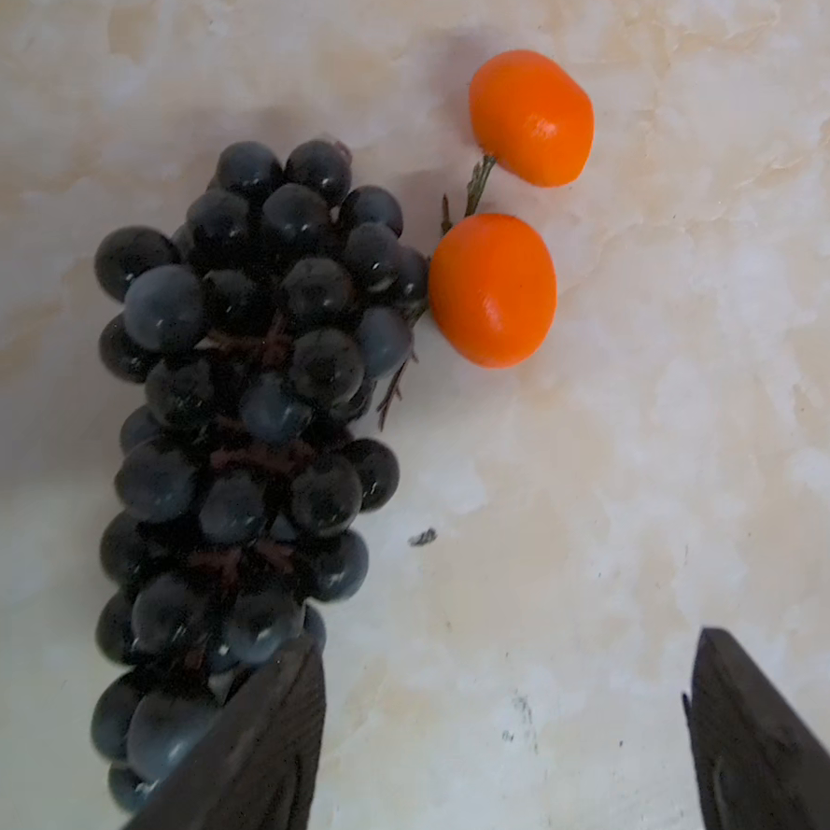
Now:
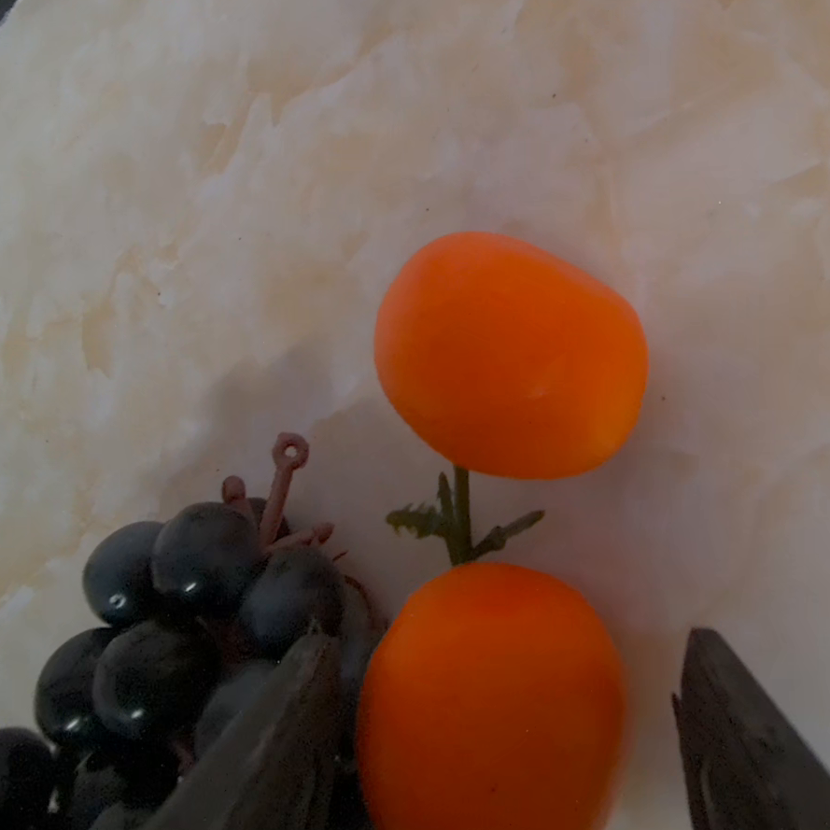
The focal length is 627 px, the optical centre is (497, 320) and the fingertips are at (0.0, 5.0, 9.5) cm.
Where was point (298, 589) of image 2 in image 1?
[390, 201]
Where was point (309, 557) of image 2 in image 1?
[389, 193]
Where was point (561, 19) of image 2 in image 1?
out of view
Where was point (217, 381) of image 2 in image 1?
[264, 103]
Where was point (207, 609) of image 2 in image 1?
[330, 197]
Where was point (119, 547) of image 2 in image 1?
[250, 150]
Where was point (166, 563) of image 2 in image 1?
[298, 165]
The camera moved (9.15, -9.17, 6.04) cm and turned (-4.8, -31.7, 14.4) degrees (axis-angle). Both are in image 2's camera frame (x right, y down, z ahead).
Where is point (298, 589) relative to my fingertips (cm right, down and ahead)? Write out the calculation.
Match in image 1: (390, 201)
Lens distortion: small
Corrected for the turn = (390, 201) rotated by (4.8, 31.7, -14.4) degrees = (711, 124)
Disparity in y = 124 - 589 = -465 px
Pixels from centre = 124 - 320 = -196 px
Depth = (focal length * move down - pixels from centre * move ahead) / disparity = (627 * (-9.17) - (-196) * 6.04) / (-465) = (-5749.59 - (-1183.84)) / (-465) = -4565.75 / (-465) = 9.8 cm
Right of the camera ≈ -3.1 cm
Down from the camera ≈ 4.0 cm
Offset = (right, down, depth) - fingertips = (-3.1, 4.0, 9.8) - (0.0, 5.0, 9.5) = (-3.1, -1.0, 0.3) cm
Is that point where the fingertips would close? maybe
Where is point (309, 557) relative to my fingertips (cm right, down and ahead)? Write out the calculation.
Match in image 1: (389, 193)
Lens distortion: small
Corrected for the turn = (389, 193) rotated by (4.8, 31.7, -14.4) degrees = (708, 116)
Disparity in y = 116 - 557 = -441 px
Pixels from centre = 116 - 320 = -204 px
Depth = (focal length * move down - pixels from centre * move ahead) / disparity = (627 * (-9.17) - (-204) * 6.04) / (-441) = (-5749.59 - (-1232.16)) / (-441) = -4517.43 / (-441) = 10.2 cm
Right of the camera ≈ -3.1 cm
Down from the camera ≈ 3.6 cm
Offset = (right, down, depth) - fingertips = (-3.1, 3.6, 10.2) - (0.0, 5.0, 9.5) = (-3.1, -1.4, 0.7) cm
Is that point where the fingertips would close? maybe
